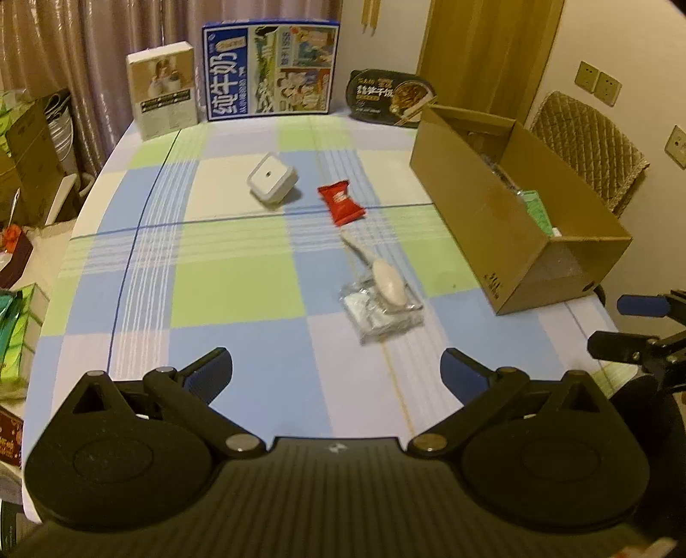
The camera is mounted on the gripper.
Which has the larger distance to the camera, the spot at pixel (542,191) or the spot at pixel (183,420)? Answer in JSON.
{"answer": "spot at pixel (542,191)"}
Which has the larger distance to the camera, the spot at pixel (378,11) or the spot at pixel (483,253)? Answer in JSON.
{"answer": "spot at pixel (378,11)"}
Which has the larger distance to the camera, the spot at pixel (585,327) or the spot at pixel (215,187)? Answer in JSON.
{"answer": "spot at pixel (215,187)"}
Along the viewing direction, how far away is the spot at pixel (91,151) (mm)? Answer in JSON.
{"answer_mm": 1230}
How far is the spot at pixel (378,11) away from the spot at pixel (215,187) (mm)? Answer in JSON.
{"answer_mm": 927}
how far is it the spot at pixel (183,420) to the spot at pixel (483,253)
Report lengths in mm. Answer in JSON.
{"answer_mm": 383}
